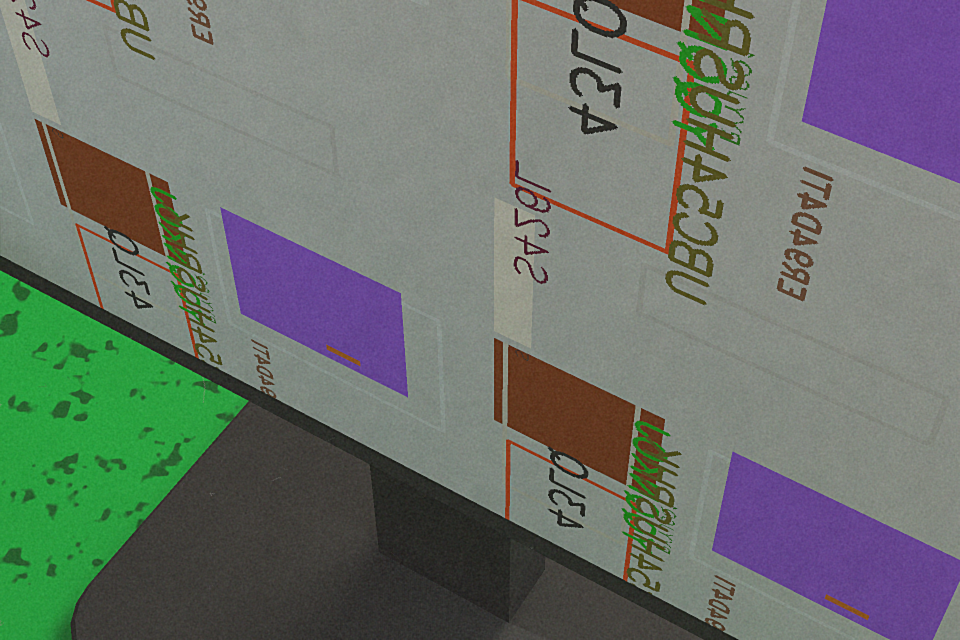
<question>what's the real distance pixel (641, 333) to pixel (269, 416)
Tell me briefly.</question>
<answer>Going straight from pixel (641, 333) to pixel (269, 416) covers 263mm.</answer>
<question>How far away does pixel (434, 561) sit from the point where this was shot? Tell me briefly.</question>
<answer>The camera is separated from pixel (434, 561) by 551mm.</answer>
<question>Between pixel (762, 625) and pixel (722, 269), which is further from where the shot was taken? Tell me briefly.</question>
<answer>Seen from the camera, of pixel (722, 269) and pixel (762, 625) the further one is pixel (762, 625).</answer>
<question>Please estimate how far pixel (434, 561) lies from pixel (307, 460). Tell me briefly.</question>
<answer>Pixel (434, 561) and pixel (307, 460) sit about 74mm from each other.</answer>
